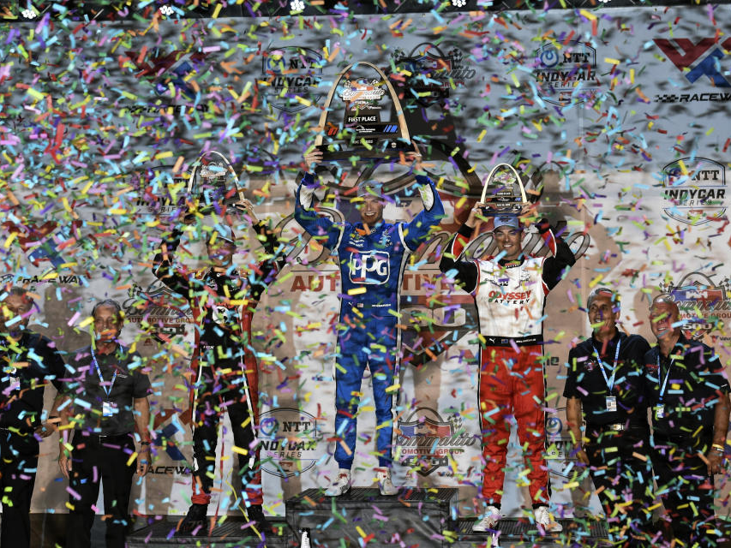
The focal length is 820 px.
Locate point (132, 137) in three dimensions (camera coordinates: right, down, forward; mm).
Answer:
(-1698, -996, 6011)

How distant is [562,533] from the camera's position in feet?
16.0

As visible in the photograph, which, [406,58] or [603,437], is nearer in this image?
[603,437]

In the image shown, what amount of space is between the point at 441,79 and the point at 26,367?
134 inches

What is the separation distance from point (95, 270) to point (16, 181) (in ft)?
2.95

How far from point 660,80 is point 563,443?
2607 mm

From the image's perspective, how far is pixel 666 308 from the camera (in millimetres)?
5066

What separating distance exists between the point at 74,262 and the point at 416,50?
2.90 m

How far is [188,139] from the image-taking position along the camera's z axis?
235 inches

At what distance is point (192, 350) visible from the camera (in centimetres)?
587

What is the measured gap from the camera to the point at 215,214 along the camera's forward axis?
5.68m

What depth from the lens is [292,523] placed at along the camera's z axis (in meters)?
4.90

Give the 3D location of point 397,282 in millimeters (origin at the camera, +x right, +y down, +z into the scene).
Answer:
(204, 52, 5283)

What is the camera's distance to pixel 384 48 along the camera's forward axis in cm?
587

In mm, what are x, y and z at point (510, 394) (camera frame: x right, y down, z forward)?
(899, 747, 5085)

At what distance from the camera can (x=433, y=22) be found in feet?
19.2

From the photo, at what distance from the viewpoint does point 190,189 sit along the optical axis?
5.62m

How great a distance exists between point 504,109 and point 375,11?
1.17 m

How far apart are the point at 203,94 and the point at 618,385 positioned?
351cm
